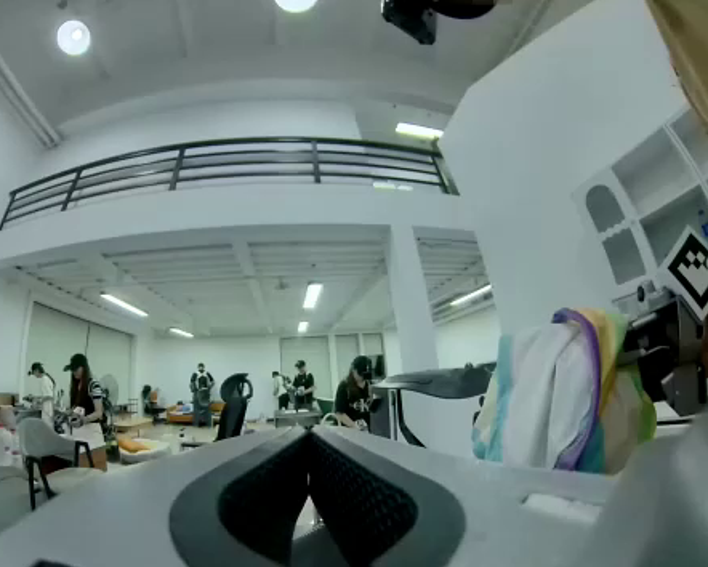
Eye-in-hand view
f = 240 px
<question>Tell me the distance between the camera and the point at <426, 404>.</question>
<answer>1.04 m</answer>
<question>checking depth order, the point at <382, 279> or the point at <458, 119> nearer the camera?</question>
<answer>The point at <458, 119></answer>
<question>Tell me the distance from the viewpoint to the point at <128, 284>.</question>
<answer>2.82 m</answer>
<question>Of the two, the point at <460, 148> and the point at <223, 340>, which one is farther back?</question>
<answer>The point at <223, 340></answer>
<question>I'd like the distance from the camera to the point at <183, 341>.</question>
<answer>5.90 m</answer>
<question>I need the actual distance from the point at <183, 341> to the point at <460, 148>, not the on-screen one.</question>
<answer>7.78 m</answer>
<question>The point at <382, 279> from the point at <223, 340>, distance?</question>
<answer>5.18 m</answer>
